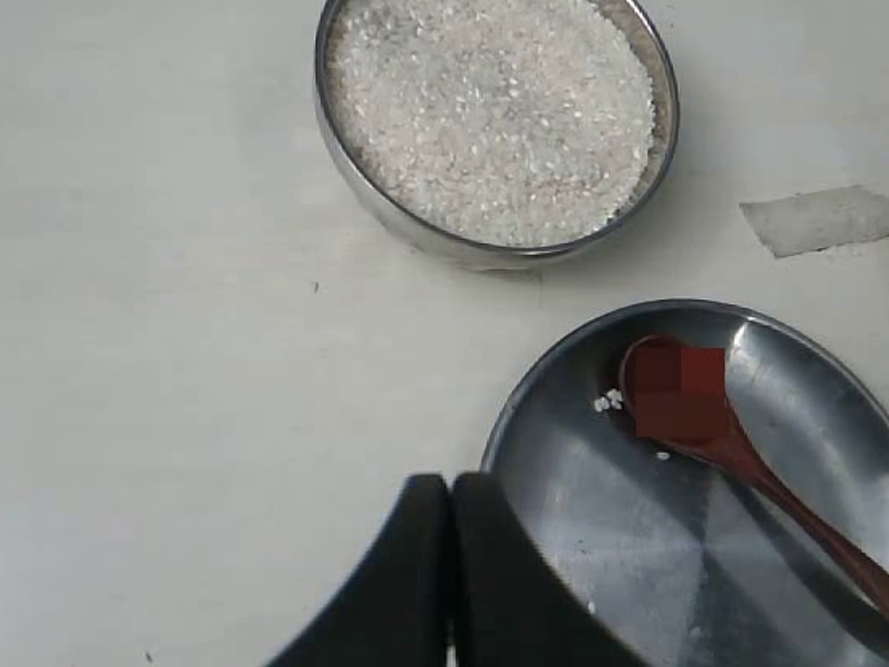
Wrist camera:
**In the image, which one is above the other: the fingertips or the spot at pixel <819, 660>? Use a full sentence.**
The fingertips appear above the spot at pixel <819, 660> in the image.

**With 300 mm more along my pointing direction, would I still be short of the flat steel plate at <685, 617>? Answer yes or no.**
No

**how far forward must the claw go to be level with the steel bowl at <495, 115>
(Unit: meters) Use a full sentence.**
In the gripper's forward direction, the gap from the tips to the steel bowl at <495, 115> measures 0.20 m.

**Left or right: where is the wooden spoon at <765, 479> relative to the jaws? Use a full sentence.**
Measured against the claw, the wooden spoon at <765, 479> lies right.

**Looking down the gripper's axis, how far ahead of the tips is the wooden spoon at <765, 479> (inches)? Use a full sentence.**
Projected onto the approach axis, the distance from the fingertips to the wooden spoon at <765, 479> comes to 7 in.

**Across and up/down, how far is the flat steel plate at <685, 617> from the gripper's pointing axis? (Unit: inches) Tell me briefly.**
It's 4 in to the right and 6 in down.

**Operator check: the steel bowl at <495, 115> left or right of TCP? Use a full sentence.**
The steel bowl at <495, 115> is positioned to the gripper's right.

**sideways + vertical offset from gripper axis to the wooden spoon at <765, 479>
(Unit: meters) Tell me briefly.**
Move 0.13 m to the right and 0.10 m down.

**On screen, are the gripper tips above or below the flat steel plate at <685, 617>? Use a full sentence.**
In the picture, the gripper tips are above the flat steel plate at <685, 617>.

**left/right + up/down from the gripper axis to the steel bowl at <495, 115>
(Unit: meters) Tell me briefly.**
Move 0.02 m to the right and 0.04 m up.

